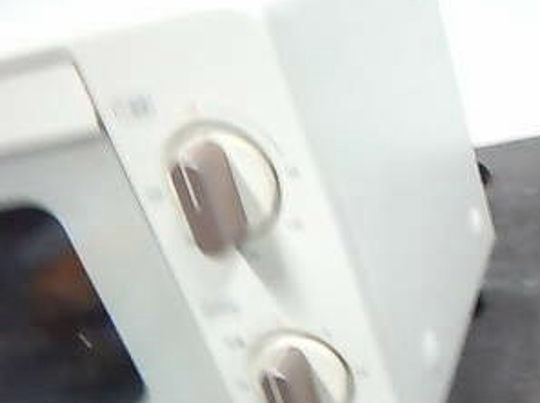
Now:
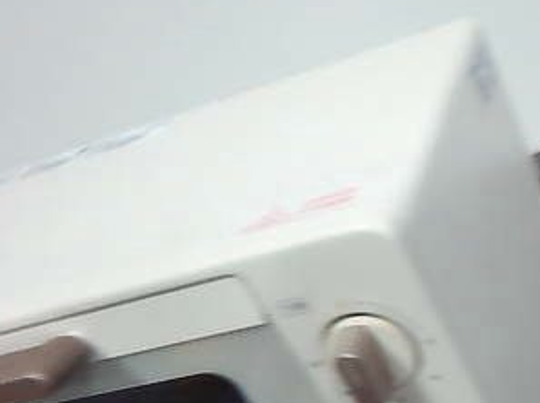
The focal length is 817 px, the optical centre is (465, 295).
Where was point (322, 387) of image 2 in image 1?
[160, 228]
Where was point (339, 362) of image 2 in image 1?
[174, 174]
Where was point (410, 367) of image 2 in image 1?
[266, 207]
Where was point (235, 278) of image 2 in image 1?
[66, 61]
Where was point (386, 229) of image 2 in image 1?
[253, 7]
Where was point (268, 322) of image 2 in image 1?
[100, 127]
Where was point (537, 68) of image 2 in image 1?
[482, 55]
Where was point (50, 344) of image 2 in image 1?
out of view
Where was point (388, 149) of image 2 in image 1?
out of view
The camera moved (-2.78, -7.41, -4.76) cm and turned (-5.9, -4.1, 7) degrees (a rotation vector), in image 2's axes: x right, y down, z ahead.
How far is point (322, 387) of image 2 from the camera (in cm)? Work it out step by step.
Match in image 1: (160, 228)
Lens distortion: small
Corrected for the turn = (160, 228) rotated by (5.9, 4.1, -7) degrees = (211, 179)
Shift in y = 179 - 387 = -208 px
Pixels from centre = 179 - 295 = -116 px
Depth = (focal length * move down - pixels from centre * move ahead) / shift = (817 * (-7.41) - (-116) * (-4.76)) / (-208) = (-6053.97 - 552.16) / (-208) = -6606.13 / (-208) = 31.8 cm
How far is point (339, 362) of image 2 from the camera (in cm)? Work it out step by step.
Match in image 1: (174, 174)
Lens distortion: small
Corrected for the turn = (174, 174) rotated by (5.9, 4.1, -7) degrees = (216, 123)
Shift in y = 123 - 362 = -239 px
Pixels from centre = 123 - 295 = -172 px
Depth = (focal length * move down - pixels from centre * move ahead) / shift = (817 * (-7.41) - (-172) * (-4.76)) / (-239) = (-6053.97 - 818.72) / (-239) = -6872.69 / (-239) = 28.8 cm
